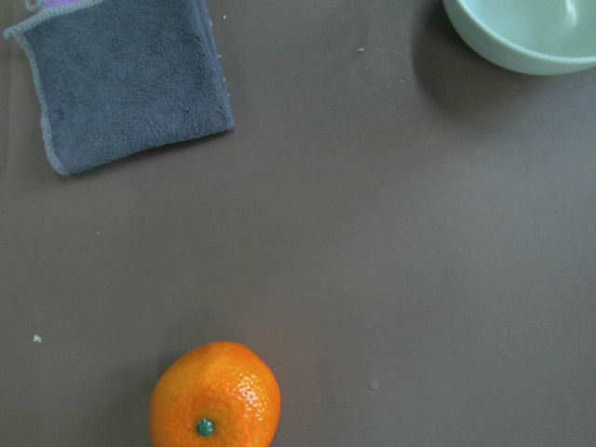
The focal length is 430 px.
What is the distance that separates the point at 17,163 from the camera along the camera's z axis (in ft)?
0.990

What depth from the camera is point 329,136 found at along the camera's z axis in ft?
0.943

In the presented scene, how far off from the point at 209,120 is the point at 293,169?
6.4 cm

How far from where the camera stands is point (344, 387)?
10.57 inches

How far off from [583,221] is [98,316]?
319 mm

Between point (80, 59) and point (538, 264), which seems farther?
point (80, 59)

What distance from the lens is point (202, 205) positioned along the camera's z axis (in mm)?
289

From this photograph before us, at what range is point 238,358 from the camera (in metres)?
0.235

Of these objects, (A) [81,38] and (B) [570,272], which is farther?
(A) [81,38]

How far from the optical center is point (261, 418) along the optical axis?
0.221 m

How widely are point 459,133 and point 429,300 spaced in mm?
110

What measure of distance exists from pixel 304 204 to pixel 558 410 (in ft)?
0.654

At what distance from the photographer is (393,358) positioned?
268 millimetres

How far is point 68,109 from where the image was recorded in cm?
29.1

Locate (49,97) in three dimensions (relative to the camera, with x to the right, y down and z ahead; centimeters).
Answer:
(-17.1, -8.5, 29.4)

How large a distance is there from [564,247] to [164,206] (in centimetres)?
25.9

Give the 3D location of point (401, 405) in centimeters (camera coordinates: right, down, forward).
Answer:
(6.3, 11.3, 26.5)

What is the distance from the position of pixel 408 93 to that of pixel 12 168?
27.8 cm

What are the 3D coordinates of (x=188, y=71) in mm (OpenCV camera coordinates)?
(-74, -101, 288)

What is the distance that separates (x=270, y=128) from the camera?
291 millimetres
